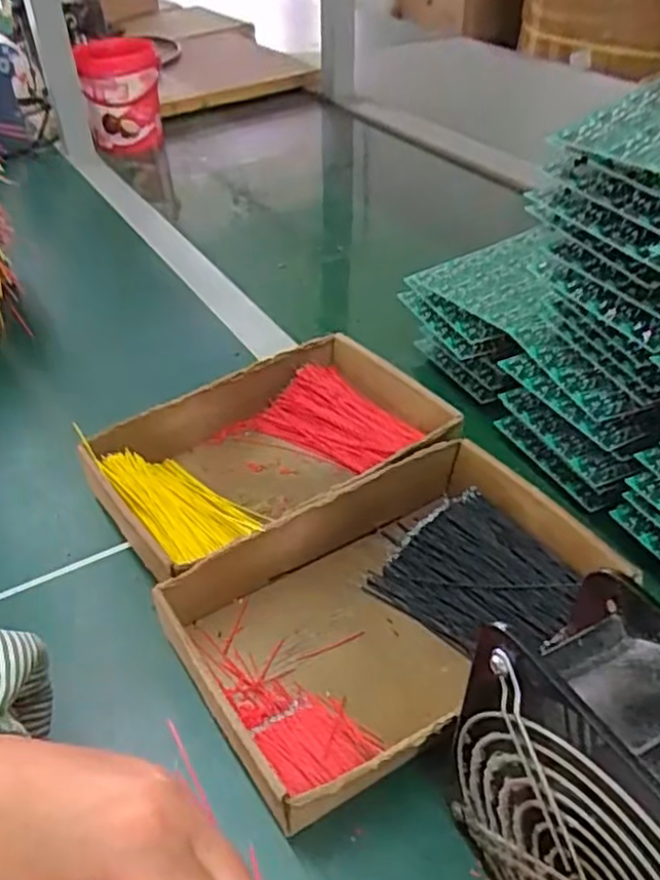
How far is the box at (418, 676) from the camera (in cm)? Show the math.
Endpoints: (224, 738), (579, 522)
True span ≈ 23.6 cm
Span in the image = √((579 − 224)² + (738 − 522)²) = 416 px
Focal length ≈ 710 px
Depth = focal length × true span / span in the image = 710 × 23.6 / 416 = 40.3 cm
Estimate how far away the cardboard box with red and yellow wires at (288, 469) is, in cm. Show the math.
Endpoints: (109, 516), (403, 371)
True span ≈ 23.0 cm
Span in the image = √((403 − 109)² + (516 − 371)²) = 328 px
Depth = focal length × true span / span in the image = 710 × 23.0 / 328 = 49.8 cm
